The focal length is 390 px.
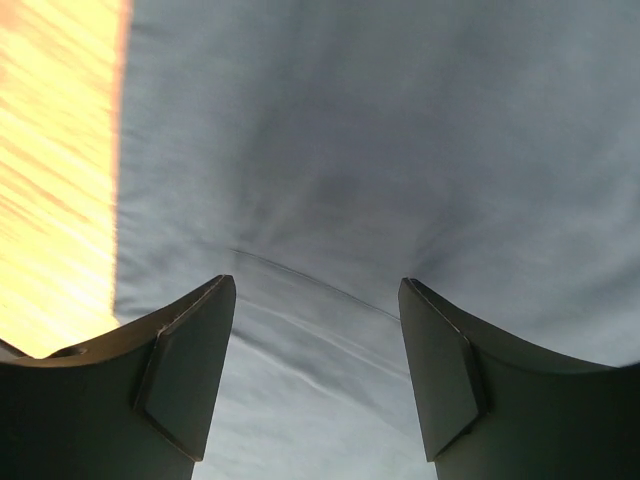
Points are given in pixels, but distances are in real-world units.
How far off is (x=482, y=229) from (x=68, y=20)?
0.163 metres

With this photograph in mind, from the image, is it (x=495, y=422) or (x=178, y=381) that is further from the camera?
(x=178, y=381)

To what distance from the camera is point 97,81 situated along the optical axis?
0.465ft

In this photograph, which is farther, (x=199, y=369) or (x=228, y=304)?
(x=228, y=304)

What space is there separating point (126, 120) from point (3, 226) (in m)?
0.092

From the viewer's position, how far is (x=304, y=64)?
0.127 m

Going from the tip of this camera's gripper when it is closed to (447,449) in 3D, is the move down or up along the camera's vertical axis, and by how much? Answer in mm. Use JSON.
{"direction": "down", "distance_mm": 32}

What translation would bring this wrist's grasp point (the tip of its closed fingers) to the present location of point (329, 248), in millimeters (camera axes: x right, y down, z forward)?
(6, -14, 7)

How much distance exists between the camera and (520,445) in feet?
0.209

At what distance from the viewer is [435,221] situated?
144 mm

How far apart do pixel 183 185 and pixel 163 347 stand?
0.085m

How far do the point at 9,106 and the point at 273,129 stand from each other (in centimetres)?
10.8

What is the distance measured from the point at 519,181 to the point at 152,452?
0.429 feet

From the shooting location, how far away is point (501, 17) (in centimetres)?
11.1

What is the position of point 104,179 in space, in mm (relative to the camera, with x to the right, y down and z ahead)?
(-90, -25, 160)

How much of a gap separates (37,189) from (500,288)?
0.198 m

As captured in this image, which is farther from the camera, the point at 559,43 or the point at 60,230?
the point at 60,230

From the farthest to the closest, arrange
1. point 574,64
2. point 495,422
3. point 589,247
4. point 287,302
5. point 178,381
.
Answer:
point 287,302
point 589,247
point 574,64
point 178,381
point 495,422

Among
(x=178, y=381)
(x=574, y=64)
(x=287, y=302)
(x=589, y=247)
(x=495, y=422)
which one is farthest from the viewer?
(x=287, y=302)

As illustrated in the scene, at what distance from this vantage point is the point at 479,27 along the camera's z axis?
4.46 inches

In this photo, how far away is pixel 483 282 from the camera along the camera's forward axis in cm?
15.2

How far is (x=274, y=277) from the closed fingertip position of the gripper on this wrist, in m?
0.025

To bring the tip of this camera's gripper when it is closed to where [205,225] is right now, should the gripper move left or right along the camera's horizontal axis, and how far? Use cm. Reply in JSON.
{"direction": "left", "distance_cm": 4.5}

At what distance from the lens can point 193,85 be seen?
0.445 feet

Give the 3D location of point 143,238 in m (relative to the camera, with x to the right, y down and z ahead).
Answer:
(-0.077, 0.000, 0.169)

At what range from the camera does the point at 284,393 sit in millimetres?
200

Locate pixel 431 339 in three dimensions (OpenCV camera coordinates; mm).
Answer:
(30, 27, 106)
